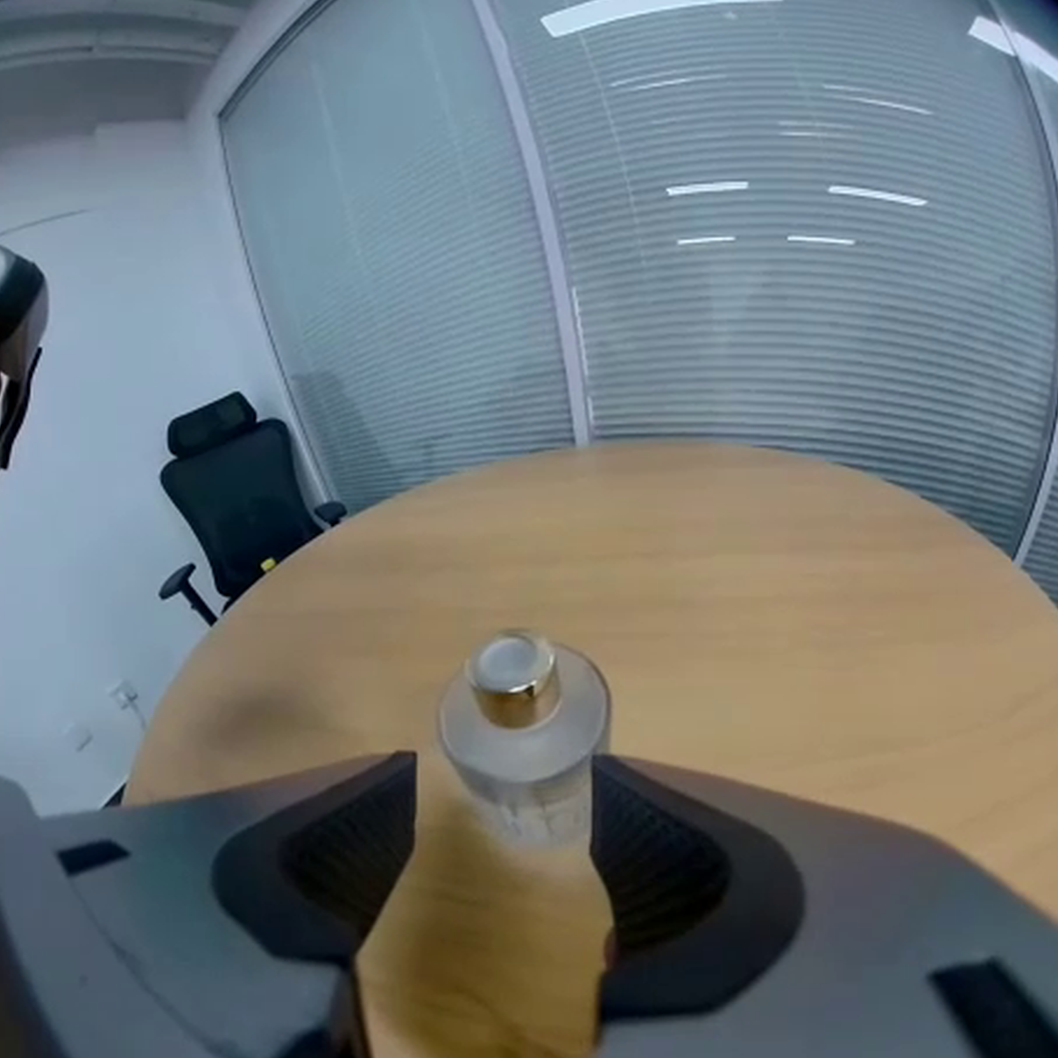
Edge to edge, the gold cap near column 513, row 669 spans 2.9 cm.
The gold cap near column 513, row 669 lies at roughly 11.1 cm from the camera.
